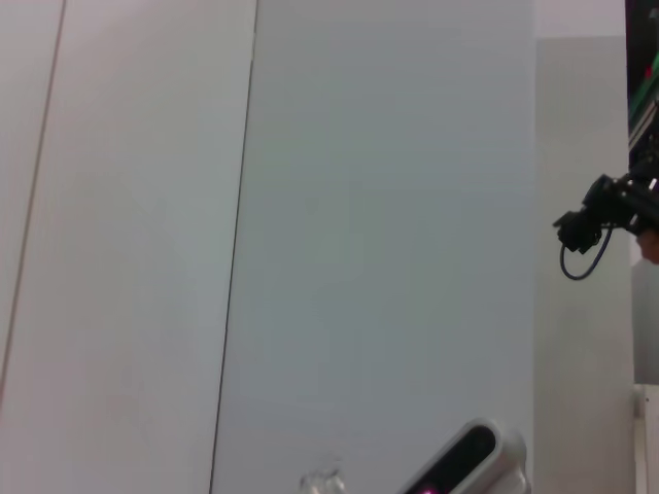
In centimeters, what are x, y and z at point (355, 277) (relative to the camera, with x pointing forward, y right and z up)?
(82.9, 4.4, -3.6)

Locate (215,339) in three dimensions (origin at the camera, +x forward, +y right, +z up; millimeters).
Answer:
(810, -138, -115)

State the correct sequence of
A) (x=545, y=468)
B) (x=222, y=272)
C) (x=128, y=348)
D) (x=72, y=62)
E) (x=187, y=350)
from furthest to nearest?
(x=545, y=468), (x=222, y=272), (x=187, y=350), (x=128, y=348), (x=72, y=62)

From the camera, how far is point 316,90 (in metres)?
0.896

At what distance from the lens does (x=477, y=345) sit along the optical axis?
2.582 feet

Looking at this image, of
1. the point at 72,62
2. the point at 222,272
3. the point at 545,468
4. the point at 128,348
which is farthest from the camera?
the point at 545,468

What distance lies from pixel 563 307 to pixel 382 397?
1289 mm

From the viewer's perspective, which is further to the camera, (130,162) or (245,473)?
(245,473)

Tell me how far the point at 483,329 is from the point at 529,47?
39.0 cm

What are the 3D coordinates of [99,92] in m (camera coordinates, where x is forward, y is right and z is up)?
(0.559, -0.198, 0.140)

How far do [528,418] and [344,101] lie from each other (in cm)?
48.3

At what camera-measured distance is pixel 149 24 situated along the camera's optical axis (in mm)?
643

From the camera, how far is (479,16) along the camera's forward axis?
878mm

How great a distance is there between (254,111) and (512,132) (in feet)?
1.176

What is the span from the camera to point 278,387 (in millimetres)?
815

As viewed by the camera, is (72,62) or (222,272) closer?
(72,62)

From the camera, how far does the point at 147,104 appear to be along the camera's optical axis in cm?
64.1

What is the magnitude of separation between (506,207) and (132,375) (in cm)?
50.2

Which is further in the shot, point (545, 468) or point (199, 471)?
point (545, 468)

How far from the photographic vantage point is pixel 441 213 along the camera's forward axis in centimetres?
82.9

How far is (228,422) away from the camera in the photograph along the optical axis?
81.5 cm

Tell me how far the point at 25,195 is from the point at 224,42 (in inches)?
17.41

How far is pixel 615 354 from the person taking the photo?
1844mm
